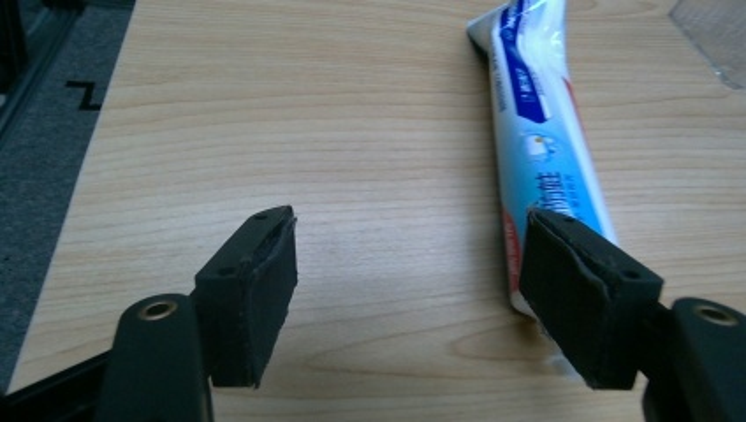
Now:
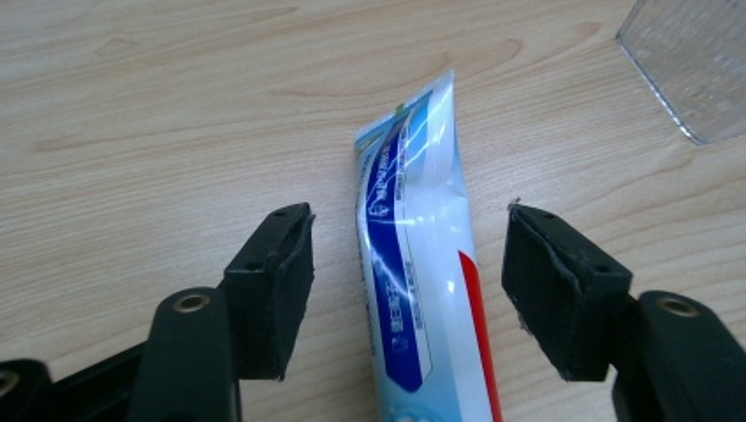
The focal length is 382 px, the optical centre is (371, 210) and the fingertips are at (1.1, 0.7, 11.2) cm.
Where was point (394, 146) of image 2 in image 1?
[521, 5]
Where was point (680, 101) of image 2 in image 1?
[719, 60]
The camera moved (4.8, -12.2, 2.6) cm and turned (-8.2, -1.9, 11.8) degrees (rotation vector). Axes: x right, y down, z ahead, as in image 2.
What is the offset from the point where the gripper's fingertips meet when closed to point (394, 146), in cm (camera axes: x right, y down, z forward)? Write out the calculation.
In image 1: (521, 5)
Lens distortion: small
Without the rotation = (521, 5) rotated by (8.2, 1.9, -11.8) degrees = (495, -107)
Disparity in y = -107 - 146 = -253 px
Pixels from centre = -107 - 210 = -317 px
Depth = (focal length * move down - pixels from centre * move ahead) / disparity = (382 * (-12.2) - (-317) * 2.6) / (-253) = (-4660.4 - (-824.2)) / (-253) = -3836.2 / (-253) = 15.2 cm
Right of the camera = (x - centre x) * depth / focal length = (394 - 371) * 15.2 / 382 = 0.9 cm
Down from the camera = (y - centre y) * depth / focal length = (146 - 210) * 15.2 / 382 = -2.5 cm
Offset = (right, down, depth) - fingertips = (0.9, -2.5, 15.2) - (1.1, 0.7, 11.2) = (-0.2, -3.2, 4.0) cm
If I closed now, would that point be between the fingertips? no
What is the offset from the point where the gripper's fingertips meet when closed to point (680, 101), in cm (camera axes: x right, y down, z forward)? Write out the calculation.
In image 1: (719, 60)
Lens distortion: small
Without the rotation = (719, 60) rotated by (8.2, 1.9, -11.8) degrees = (726, -94)
Disparity in y = -94 - 101 = -195 px
Pixels from centre = -94 - 210 = -304 px
Depth = (focal length * move down - pixels from centre * move ahead) / disparity = (382 * (-12.2) - (-304) * 2.6) / (-195) = (-4660.4 - (-790.4)) / (-195) = -3870 / (-195) = 19.8 cm
Right of the camera ≈ 16.2 cm
Down from the camera ≈ -5.7 cm
Offset = (right, down, depth) - fingertips = (16.2, -5.7, 19.8) - (1.1, 0.7, 11.2) = (15.1, -6.4, 8.6) cm
If I closed now, would that point be between the fingertips? no
